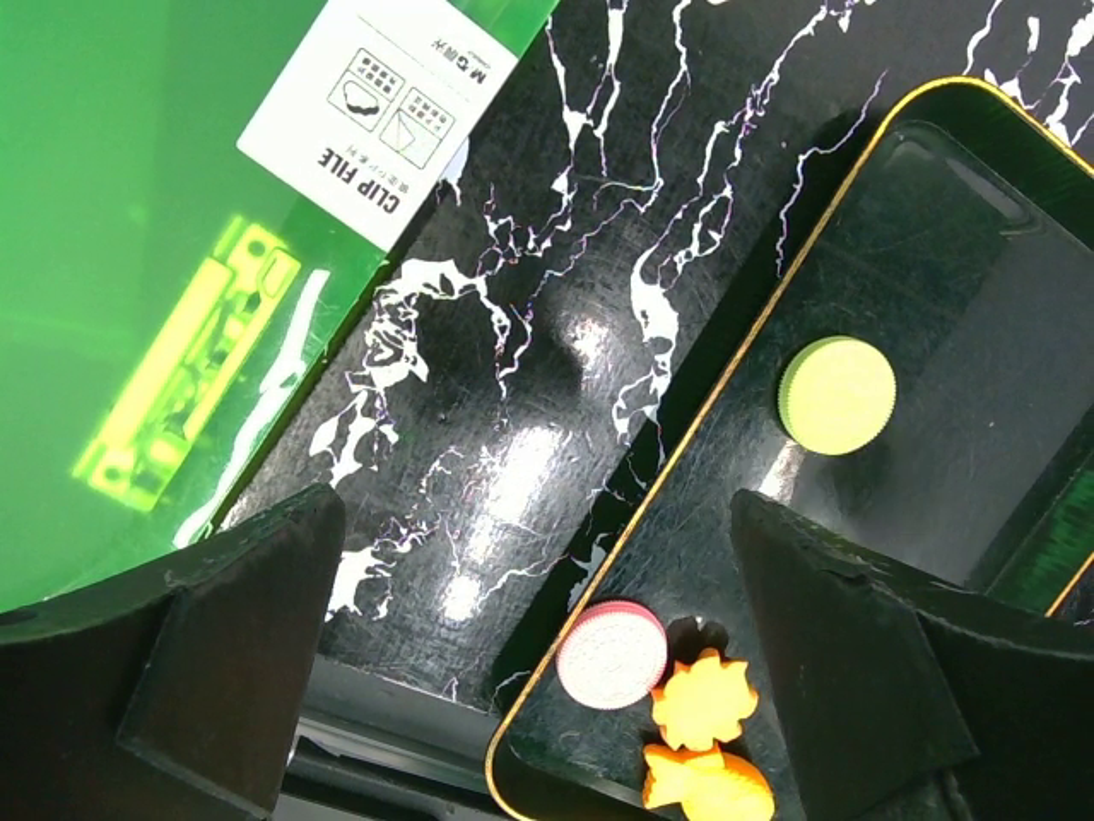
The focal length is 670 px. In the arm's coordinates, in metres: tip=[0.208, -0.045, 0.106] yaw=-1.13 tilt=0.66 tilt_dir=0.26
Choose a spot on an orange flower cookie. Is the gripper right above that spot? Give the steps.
Orange flower cookie: at (701, 708)
Where the gripper would land: (505, 411)
Error right in the picture: about 0.077 m
Error up in the picture: about -0.119 m
Picture right, in the arm's axes = (cos(yaw), sin(yaw)) = (cos(-1.13), sin(-1.13)) = (0.427, -0.904)
Picture up, in the arm's axes = (-sin(yaw), cos(yaw)) = (0.904, 0.427)
Move = error right * picture right + error up * picture up = 0.077 * (0.427, -0.904) + (-0.119) * (0.904, 0.427) = (-0.075, -0.120) m
Target = tip + move = (0.208, -0.045) + (-0.075, -0.120) = (0.133, -0.165) m
Distance to move = sqrt((-0.075)^2 + (-0.120)^2) = 0.142 m
Lined up (within 0.02 m)? 0.142 >= 0.02, so no
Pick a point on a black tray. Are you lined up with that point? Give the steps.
Black tray: at (947, 255)
Where the gripper would land: (505, 411)
Error right in the picture: about 0.168 m
Error up in the picture: about 0.059 m
Picture right, in the arm's axes = (cos(yaw), sin(yaw)) = (cos(-1.13), sin(-1.13)) = (0.427, -0.904)
Picture up, in the arm's axes = (-sin(yaw), cos(yaw)) = (0.904, 0.427)
Move = error right * picture right + error up * picture up = 0.168 * (0.427, -0.904) + 0.059 * (0.904, 0.427) = (0.125, -0.127) m
Target = tip + move = (0.208, -0.045) + (0.125, -0.127) = (0.333, -0.172) m
Distance to move = sqrt(0.125^2 + (-0.127)^2) = 0.178 m
Lined up (within 0.02 m)? 0.178 >= 0.02, so no
